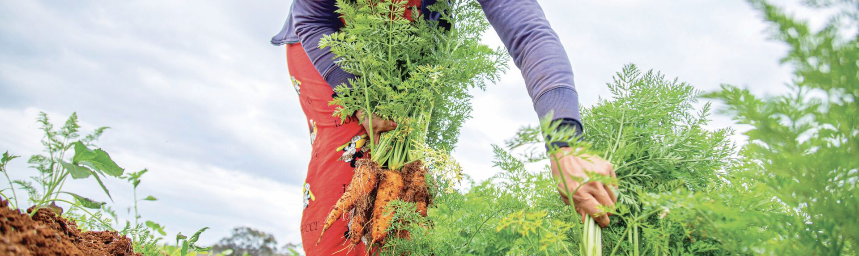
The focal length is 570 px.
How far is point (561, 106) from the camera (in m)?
0.80
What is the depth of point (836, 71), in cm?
42.3
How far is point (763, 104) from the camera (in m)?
0.45
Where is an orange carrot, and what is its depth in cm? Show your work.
Location: (353, 191)
Opposite edges: (316, 243), (375, 162)
Apparent size = sqrt((375 - 316)**2 + (243 - 162)**2) = 100 px
True size ~ 17.0 cm
Depth = focal length * true size / apparent size = 570 * 17.0 / 100 = 96.9 cm
